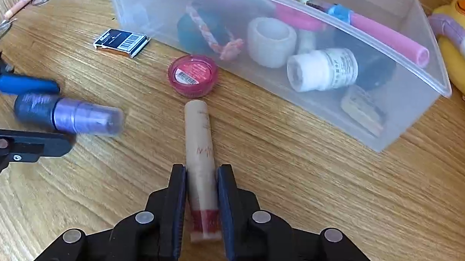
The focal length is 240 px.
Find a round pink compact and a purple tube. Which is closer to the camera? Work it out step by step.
Round pink compact: pixel (191, 74), depth ≈ 16.5 cm
Purple tube: pixel (50, 110), depth ≈ 13.3 cm
Compare the depths: 13.3 < 16.5
Closer: purple tube
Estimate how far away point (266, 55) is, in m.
0.140
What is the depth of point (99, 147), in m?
0.144
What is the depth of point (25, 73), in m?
0.199
